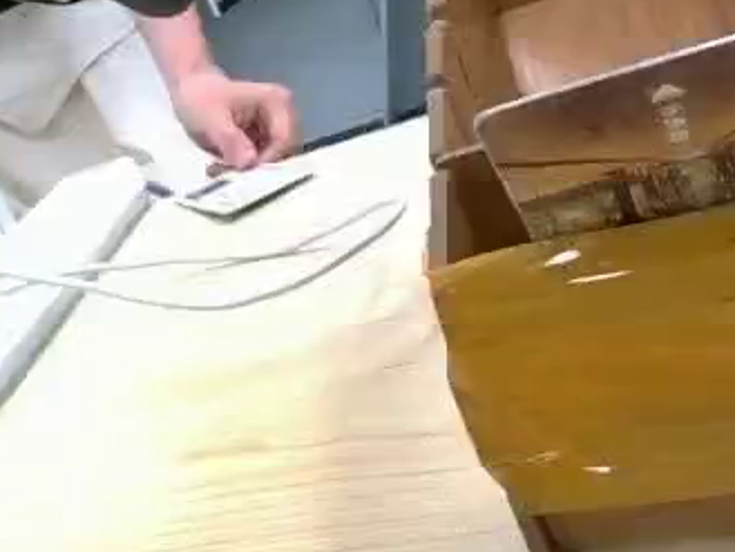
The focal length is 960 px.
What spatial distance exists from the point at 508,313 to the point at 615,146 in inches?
1.44

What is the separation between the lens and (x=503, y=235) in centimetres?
18.2

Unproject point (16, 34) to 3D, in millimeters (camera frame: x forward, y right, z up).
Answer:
(811, -306, 210)

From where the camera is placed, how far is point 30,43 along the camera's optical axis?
0.812m

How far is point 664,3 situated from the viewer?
10.28 inches

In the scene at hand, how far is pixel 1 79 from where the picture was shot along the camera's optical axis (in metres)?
0.809

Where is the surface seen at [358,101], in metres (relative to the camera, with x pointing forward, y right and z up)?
(2.703, -0.030, 0.493)

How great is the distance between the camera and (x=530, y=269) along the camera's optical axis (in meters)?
0.164

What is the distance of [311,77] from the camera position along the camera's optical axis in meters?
2.676

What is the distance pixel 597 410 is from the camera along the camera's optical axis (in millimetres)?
174

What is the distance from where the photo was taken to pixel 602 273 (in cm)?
16.1

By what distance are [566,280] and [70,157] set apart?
72.3 centimetres

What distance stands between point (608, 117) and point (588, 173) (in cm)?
1.3

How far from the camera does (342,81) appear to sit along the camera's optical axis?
2.670 meters

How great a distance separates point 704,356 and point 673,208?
2.6 cm

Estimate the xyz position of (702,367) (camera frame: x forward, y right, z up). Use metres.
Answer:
(0.166, 0.056, -0.015)
